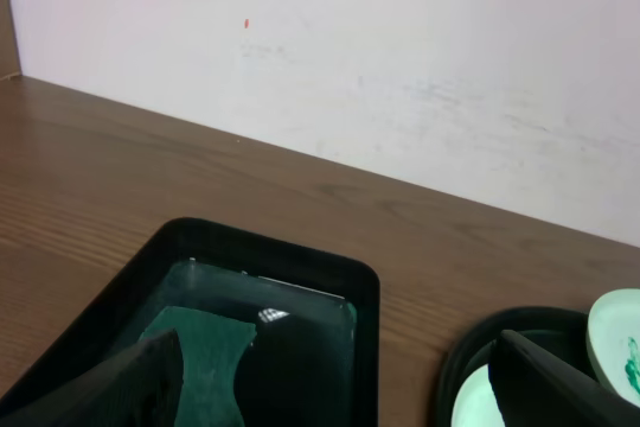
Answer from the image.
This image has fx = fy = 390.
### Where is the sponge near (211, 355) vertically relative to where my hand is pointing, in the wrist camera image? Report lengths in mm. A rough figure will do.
114mm down

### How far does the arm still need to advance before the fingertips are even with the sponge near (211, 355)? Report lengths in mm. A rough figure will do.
107mm

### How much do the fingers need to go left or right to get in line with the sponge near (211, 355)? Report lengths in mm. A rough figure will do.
79mm to the left

